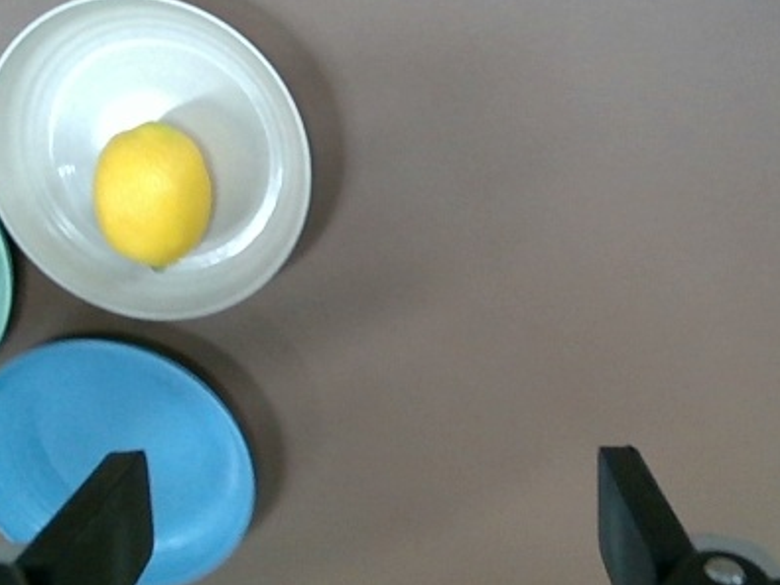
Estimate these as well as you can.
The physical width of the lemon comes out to 0.063 meters.
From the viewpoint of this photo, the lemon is 0.404 meters away.
